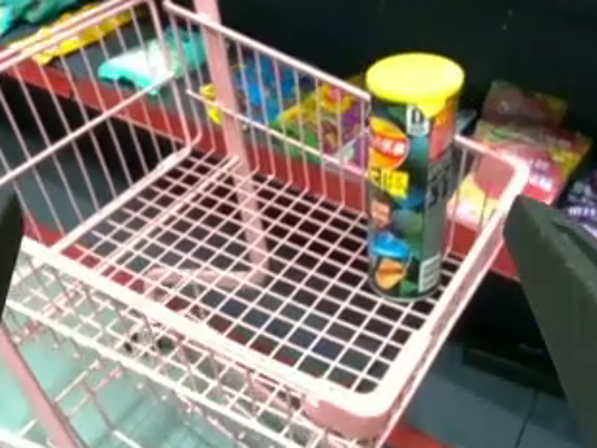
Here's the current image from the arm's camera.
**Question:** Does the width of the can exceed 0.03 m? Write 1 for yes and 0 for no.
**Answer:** 1

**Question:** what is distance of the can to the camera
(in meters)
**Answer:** 0.469 m

